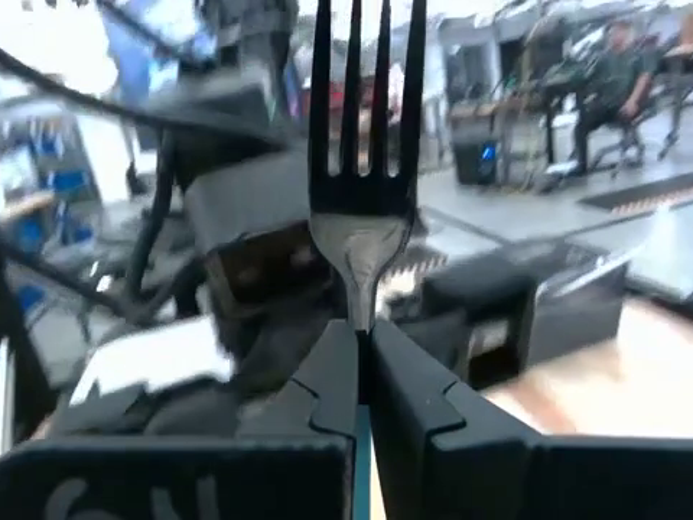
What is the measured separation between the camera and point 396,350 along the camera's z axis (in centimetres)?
8.9

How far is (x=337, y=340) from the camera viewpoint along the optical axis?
0.305 ft

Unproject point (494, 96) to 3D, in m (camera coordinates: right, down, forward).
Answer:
(1.357, -1.513, 4.411)

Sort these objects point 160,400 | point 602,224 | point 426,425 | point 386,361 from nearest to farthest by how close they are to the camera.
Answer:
point 426,425 < point 386,361 < point 160,400 < point 602,224

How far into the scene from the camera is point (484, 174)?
15.093 feet

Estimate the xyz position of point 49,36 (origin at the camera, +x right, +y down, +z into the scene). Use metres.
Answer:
(-1.349, -1.013, 2.035)

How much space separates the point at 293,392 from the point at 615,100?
508.3 centimetres

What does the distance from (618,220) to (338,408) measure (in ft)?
13.04

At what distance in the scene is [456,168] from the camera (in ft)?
15.20

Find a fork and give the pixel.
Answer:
(365, 192)

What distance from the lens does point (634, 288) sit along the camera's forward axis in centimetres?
58.4

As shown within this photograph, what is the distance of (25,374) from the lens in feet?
1.68

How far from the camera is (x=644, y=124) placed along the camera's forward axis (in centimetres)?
440.1

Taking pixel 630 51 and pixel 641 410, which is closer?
pixel 641 410

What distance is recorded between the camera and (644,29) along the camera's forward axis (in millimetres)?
4116

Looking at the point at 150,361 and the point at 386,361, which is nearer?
the point at 386,361

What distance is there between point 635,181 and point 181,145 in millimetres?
4814

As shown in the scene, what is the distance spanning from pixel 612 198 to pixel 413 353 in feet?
14.55
